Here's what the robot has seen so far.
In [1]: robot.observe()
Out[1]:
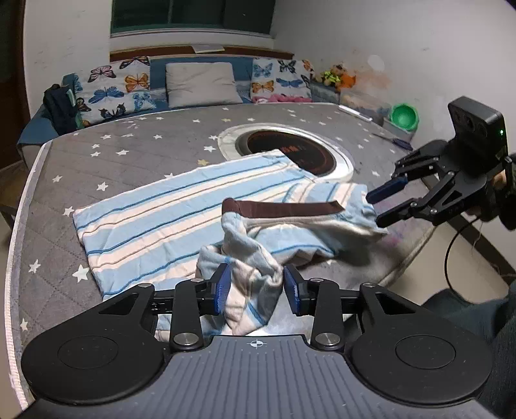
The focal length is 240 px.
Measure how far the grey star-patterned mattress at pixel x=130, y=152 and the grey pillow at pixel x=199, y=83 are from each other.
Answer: 154.1 centimetres
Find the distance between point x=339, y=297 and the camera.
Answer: 8.6 centimetres
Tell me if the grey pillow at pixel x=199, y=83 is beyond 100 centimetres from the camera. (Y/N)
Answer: Y
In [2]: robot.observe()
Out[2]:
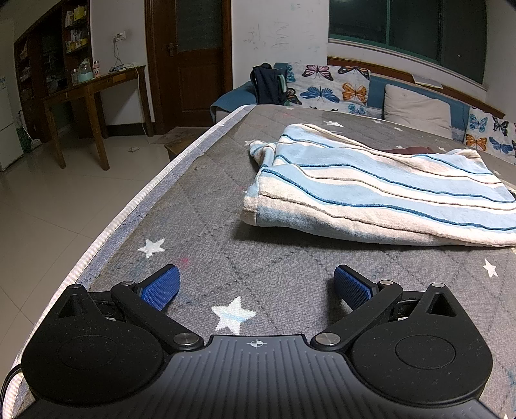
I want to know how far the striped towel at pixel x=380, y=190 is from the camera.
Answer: 20.6 centimetres
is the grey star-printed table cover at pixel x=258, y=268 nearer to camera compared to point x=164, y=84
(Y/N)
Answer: Y
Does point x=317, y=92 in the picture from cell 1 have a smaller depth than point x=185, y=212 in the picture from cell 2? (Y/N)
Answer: N
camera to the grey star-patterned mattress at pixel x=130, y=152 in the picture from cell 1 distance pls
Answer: 44.5 centimetres
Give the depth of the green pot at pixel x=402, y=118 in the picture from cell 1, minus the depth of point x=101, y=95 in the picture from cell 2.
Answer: -45.3 centimetres
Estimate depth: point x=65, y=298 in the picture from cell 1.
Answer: 19.8 centimetres
